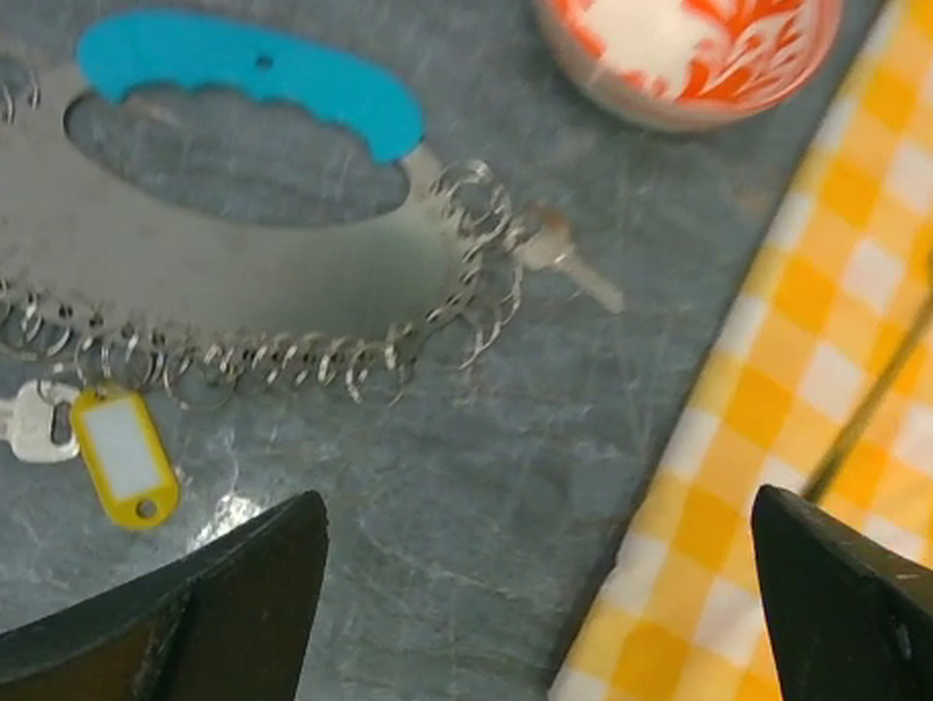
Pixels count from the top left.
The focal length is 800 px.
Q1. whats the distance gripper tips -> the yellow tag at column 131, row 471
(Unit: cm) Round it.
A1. 17 centimeters

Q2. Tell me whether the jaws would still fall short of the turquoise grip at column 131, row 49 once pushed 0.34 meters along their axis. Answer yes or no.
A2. No

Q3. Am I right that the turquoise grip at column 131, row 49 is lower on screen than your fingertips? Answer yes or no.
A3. No

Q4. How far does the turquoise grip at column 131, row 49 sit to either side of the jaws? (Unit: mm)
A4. 142 millimeters to the left

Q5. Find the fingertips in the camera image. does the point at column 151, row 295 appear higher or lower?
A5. Higher

